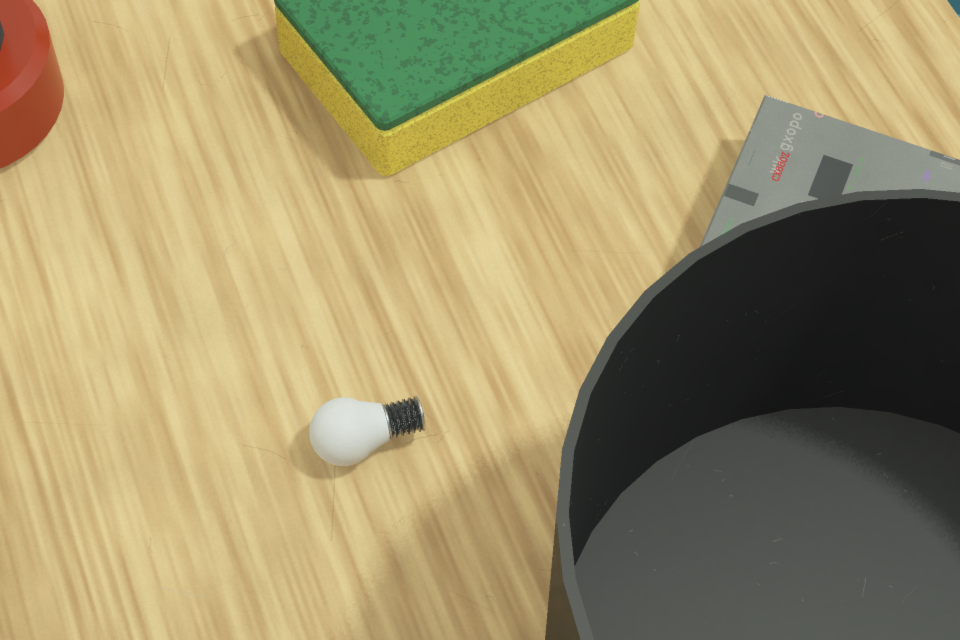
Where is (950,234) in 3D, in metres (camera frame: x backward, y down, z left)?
(-0.465, -0.024, -0.131)

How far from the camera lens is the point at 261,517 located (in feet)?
1.719

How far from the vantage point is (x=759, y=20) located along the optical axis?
2.098ft

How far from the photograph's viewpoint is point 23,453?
53.3cm

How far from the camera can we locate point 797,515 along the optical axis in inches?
20.65

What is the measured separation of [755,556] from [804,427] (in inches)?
1.95

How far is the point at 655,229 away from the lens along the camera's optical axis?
0.586 meters

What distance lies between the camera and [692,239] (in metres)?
0.584

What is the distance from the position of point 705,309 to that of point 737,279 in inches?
0.48

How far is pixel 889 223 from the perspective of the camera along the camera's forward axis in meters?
0.462

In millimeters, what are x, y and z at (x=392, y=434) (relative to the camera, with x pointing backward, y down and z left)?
(-532, 36, 28)

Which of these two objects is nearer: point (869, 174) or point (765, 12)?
point (869, 174)

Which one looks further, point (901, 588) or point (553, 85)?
point (553, 85)

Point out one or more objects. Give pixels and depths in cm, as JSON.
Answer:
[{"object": "bulb", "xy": [361, 427], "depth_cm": 52.0}]

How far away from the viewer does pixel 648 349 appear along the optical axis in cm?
45.7

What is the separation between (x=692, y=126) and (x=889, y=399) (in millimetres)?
132

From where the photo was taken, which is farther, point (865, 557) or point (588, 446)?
point (865, 557)

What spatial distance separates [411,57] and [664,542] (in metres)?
0.191
